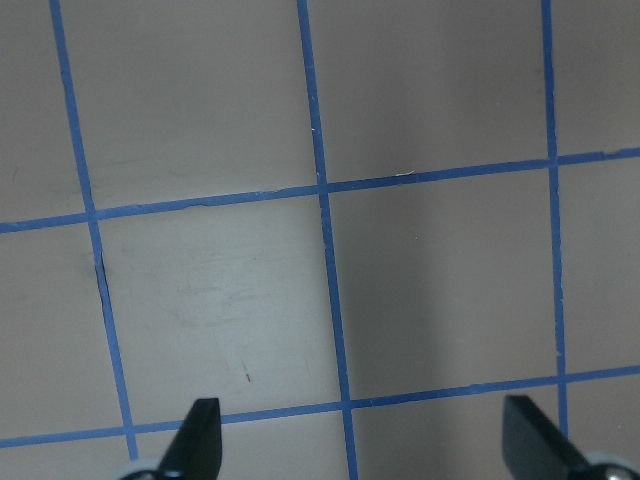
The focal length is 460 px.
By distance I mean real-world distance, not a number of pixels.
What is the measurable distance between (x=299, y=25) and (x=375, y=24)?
2.95 inches

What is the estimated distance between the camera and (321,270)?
488mm

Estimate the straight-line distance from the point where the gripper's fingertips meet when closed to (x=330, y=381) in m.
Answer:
0.358

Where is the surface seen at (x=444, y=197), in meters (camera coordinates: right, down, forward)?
(0.125, -0.043, 0.481)

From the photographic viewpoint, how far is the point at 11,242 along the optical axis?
47.7cm

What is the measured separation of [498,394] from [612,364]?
0.427 feet

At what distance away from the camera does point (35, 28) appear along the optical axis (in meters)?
0.450

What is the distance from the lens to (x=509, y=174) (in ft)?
1.572

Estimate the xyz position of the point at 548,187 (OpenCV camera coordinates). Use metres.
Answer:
(0.233, -0.054, 0.482)

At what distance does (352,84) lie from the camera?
1.522 ft

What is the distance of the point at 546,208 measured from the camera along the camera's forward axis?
48.4 cm

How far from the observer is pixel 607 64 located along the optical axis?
466mm

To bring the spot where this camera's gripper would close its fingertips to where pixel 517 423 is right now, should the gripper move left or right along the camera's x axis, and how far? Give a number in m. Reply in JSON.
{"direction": "right", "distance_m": 0.044}

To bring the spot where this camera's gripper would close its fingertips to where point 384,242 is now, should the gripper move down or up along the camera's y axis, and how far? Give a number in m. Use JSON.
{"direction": "up", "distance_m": 0.055}

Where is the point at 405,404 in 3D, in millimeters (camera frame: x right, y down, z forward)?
(89, 183, 510)

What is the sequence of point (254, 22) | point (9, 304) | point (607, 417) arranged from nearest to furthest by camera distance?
1. point (254, 22)
2. point (9, 304)
3. point (607, 417)

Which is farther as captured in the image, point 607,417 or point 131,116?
point 607,417

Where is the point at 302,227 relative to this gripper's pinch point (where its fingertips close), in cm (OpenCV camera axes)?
(-3.5, -7.1, 32.1)

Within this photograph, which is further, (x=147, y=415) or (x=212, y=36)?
(x=147, y=415)

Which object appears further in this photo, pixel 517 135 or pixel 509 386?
pixel 509 386

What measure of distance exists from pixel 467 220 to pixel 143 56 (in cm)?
36.7

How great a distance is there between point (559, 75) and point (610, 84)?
5.4cm

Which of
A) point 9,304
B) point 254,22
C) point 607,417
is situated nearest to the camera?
point 254,22

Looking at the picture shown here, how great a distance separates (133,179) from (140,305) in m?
0.132

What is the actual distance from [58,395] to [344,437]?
1.035ft

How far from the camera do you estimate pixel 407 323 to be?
49.8cm

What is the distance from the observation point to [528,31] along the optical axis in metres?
0.461
